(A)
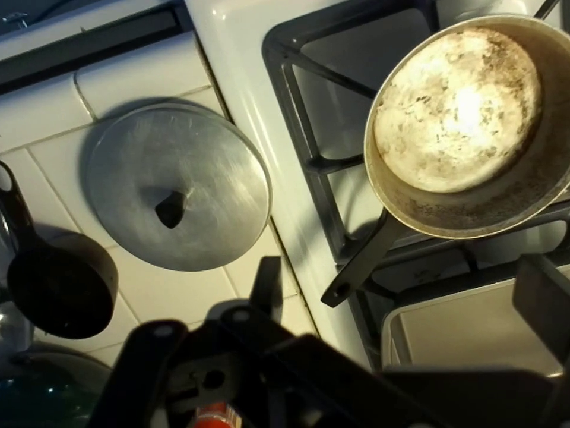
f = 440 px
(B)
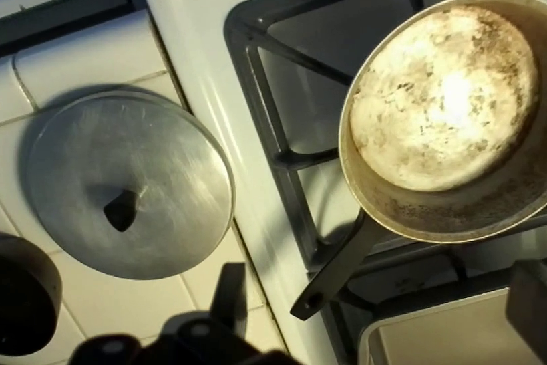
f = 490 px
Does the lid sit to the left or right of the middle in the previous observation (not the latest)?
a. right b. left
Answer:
b. left
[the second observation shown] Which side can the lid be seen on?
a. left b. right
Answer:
a. left
